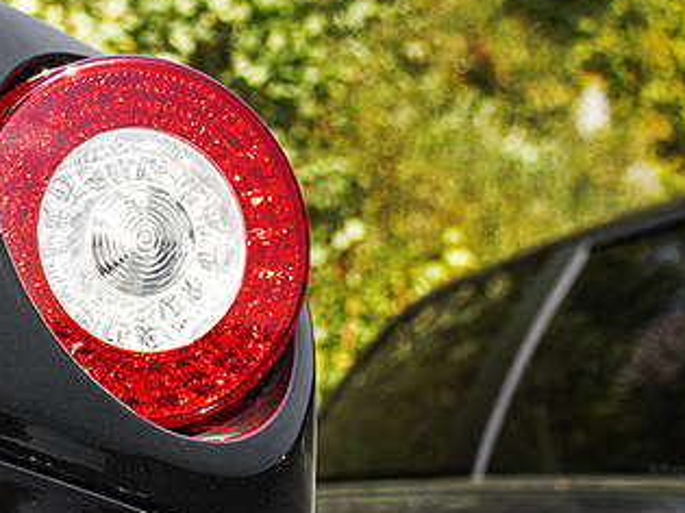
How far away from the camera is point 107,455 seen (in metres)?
0.93

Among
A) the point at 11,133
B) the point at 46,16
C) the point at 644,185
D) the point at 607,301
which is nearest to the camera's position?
the point at 11,133

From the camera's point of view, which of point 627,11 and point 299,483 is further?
point 627,11

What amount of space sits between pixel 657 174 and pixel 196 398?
42.3 ft

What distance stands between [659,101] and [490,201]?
6592 millimetres

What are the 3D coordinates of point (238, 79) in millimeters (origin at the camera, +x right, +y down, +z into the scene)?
(-425, -721, 4931)

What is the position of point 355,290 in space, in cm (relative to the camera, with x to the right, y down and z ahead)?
(6, 17, 598)

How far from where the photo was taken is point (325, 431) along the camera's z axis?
11.1ft

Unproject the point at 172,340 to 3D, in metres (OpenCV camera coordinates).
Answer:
(-0.14, 0.07, 1.01)

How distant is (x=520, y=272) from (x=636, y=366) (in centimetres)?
66

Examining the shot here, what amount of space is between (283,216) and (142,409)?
214 millimetres

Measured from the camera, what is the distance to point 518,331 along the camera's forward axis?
2789mm

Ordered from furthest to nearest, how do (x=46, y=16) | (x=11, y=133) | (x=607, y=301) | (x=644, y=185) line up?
(x=644, y=185)
(x=46, y=16)
(x=607, y=301)
(x=11, y=133)

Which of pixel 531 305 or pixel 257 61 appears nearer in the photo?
pixel 531 305

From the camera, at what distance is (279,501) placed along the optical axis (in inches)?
41.2

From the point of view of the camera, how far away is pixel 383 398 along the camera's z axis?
3.14 meters

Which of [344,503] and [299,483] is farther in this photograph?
[344,503]

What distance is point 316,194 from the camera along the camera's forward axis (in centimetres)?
549

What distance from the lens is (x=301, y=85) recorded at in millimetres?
5060

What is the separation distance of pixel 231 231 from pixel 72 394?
21cm

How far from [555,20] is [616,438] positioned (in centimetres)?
1286

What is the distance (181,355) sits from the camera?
1013 mm

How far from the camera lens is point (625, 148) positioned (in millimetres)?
13112
